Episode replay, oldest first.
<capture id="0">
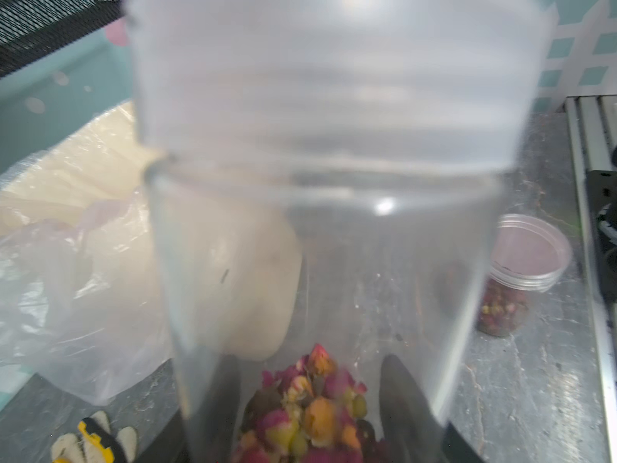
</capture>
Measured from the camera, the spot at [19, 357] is 12.7 centimeters away.
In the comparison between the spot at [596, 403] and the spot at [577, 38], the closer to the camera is the spot at [596, 403].
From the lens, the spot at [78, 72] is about 45.0 centimeters away.
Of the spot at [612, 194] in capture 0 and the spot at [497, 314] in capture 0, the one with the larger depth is the spot at [612, 194] in capture 0.
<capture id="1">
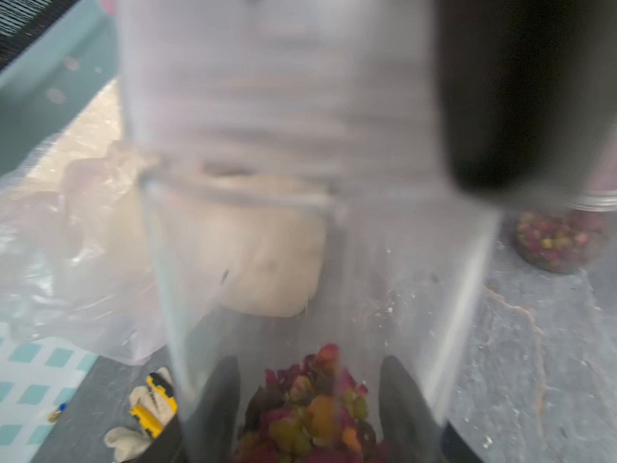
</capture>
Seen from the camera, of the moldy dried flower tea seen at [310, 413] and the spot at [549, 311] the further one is the spot at [549, 311].
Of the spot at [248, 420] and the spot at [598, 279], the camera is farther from the spot at [598, 279].
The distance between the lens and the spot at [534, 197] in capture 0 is 38.6 centimeters.
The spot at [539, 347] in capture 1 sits 22.7 centimeters from the camera.
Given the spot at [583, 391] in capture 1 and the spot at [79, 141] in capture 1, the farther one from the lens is the spot at [79, 141] in capture 1.
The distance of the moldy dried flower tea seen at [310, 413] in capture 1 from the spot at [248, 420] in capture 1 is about 2.0 centimeters.
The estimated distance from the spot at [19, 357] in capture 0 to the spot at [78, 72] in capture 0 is 52.8 centimeters.
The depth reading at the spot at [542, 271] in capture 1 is 25.1 centimeters.
